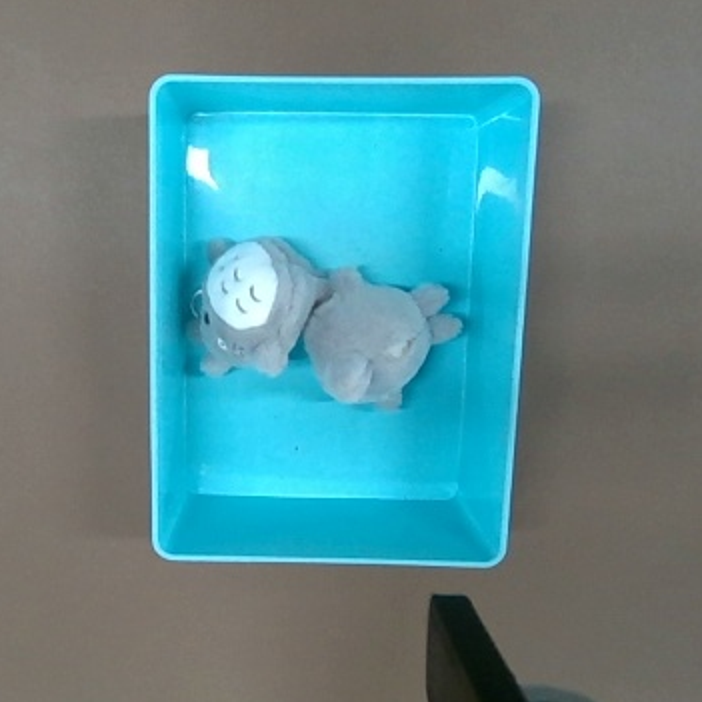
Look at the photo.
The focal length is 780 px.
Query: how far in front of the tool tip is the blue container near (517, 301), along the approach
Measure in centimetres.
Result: 35
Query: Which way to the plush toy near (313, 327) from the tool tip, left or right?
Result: right
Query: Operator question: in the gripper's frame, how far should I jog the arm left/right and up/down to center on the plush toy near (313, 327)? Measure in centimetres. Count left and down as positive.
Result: -6, -4
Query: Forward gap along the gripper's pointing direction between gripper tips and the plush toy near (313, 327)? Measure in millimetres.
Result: 395
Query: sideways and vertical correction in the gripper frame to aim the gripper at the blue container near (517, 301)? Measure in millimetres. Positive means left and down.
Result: -185, -62
